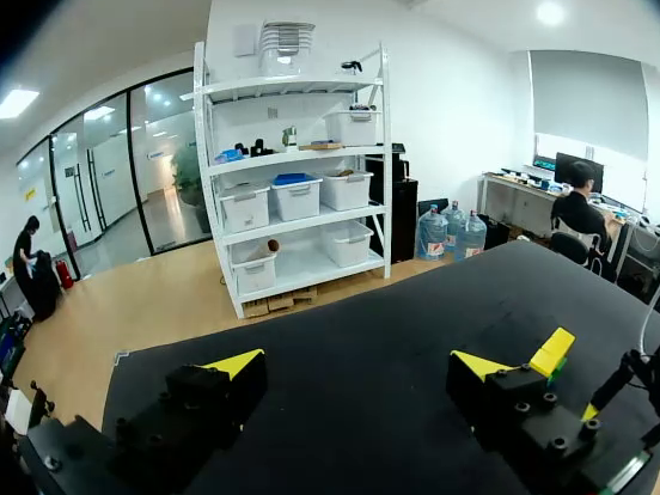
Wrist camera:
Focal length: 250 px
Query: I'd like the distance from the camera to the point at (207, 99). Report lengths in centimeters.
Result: 121 centimetres
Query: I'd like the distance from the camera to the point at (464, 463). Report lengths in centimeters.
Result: 16 centimetres
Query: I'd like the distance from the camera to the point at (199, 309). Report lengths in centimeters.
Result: 165 centimetres
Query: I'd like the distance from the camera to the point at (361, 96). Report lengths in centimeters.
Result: 171 centimetres
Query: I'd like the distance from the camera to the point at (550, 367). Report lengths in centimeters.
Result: 16 centimetres
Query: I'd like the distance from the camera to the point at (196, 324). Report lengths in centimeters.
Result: 149 centimetres
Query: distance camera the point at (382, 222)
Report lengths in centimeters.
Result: 184 centimetres
